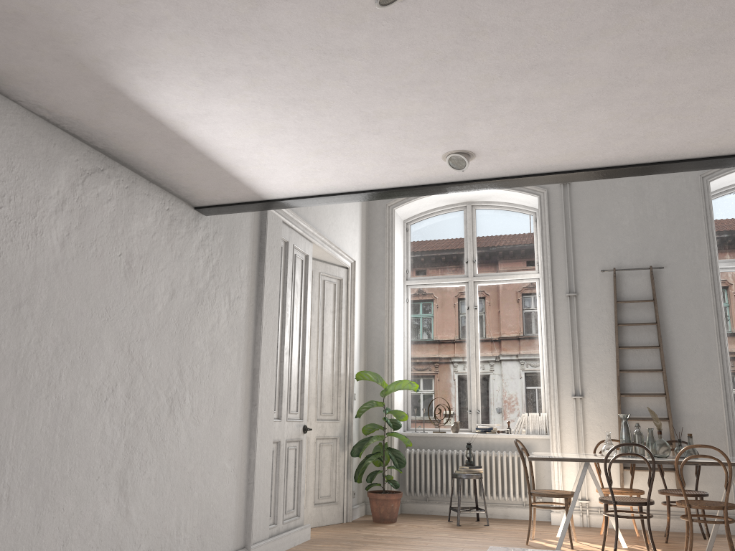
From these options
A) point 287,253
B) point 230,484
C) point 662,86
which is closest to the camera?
point 662,86

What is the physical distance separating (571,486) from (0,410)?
19.3 feet

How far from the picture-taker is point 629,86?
8.86 ft

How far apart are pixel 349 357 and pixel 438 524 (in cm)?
203

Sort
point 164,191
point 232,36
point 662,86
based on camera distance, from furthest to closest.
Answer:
1. point 164,191
2. point 662,86
3. point 232,36

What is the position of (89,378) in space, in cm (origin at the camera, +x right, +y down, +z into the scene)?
(-143, 50, 327)

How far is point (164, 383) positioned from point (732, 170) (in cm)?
647

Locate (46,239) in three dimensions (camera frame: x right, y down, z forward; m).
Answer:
(-1.54, -0.20, 3.04)

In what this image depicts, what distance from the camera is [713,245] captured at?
698cm

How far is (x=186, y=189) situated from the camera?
3975 mm

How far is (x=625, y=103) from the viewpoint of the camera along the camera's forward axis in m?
2.85

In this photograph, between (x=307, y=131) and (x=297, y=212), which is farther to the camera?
(x=297, y=212)

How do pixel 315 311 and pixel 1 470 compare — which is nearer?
pixel 1 470

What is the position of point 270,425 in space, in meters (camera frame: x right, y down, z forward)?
(-0.80, 1.19, 5.25)

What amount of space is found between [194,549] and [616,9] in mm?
3830

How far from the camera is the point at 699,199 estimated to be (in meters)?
7.14

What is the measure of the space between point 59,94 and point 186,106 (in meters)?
0.55

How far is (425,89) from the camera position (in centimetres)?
274

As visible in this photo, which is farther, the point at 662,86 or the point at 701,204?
the point at 701,204

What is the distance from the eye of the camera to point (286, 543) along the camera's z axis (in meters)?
5.36

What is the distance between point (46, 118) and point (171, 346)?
60.9 inches

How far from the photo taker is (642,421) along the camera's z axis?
6.83 meters

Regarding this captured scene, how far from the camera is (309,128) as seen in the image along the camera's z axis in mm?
3126
